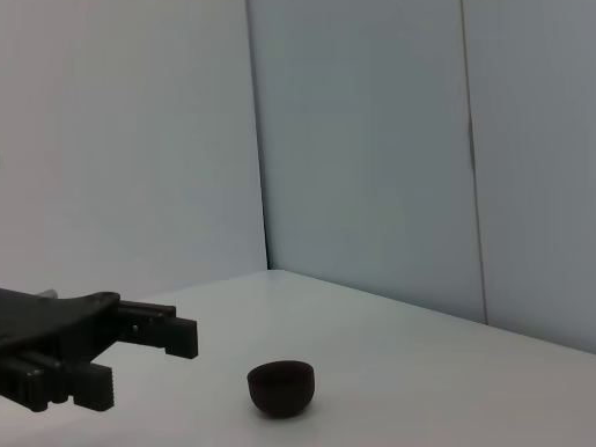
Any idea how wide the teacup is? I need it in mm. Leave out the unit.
48
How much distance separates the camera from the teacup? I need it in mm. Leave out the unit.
513
